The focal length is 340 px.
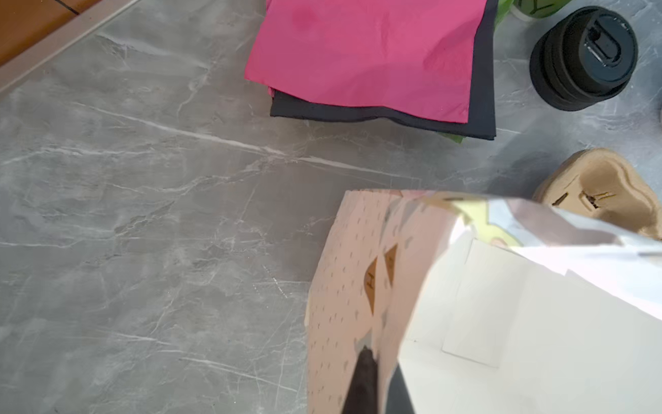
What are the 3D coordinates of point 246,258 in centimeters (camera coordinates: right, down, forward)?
(-8.4, 4.8, 37.5)

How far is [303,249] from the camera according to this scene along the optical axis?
36.9 cm

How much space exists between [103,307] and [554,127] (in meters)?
0.505

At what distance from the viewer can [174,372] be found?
1.258 ft

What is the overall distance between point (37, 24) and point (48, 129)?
0.369ft

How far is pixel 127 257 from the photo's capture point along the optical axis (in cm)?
38.6

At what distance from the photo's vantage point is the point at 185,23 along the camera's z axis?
0.378 meters

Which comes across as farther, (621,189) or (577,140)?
(577,140)

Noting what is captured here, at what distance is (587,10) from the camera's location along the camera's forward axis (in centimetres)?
29.0

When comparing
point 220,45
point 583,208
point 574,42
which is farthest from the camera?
point 220,45

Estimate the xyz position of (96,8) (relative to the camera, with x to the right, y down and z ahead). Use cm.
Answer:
(-25.5, -20.7, 39.8)

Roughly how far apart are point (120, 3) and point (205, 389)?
1.296ft

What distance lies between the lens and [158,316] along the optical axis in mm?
384

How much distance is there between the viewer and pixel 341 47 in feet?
1.041

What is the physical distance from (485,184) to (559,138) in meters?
0.098

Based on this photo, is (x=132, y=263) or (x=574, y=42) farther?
(x=132, y=263)

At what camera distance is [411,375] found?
229mm

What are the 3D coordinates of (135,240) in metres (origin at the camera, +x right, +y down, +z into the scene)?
(-0.196, 0.029, 0.385)

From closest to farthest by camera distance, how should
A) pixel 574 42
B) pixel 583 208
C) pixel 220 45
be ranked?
pixel 574 42, pixel 583 208, pixel 220 45

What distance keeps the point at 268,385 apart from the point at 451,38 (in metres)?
0.372

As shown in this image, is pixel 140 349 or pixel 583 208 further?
pixel 140 349

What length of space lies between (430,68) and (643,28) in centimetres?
27.1

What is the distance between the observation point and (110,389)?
38.9 centimetres
